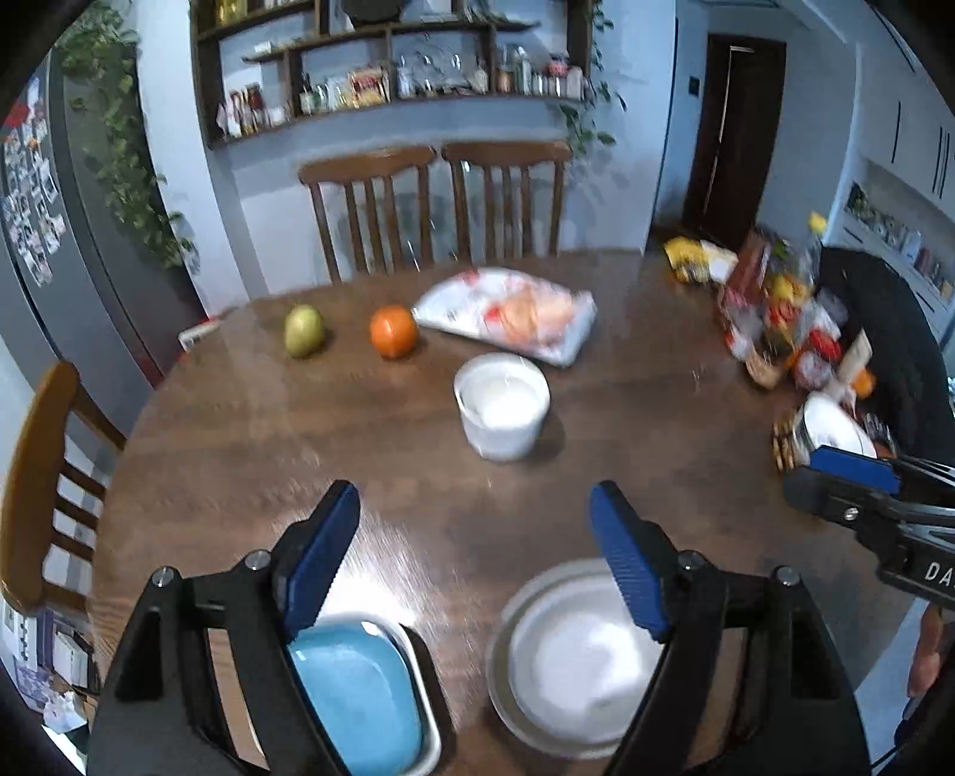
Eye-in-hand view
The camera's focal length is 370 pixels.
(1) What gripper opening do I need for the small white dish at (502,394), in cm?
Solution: 8.2 centimeters
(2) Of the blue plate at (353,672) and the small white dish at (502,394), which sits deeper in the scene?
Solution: the small white dish
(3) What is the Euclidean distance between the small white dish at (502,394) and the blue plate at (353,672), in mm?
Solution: 283 millimeters
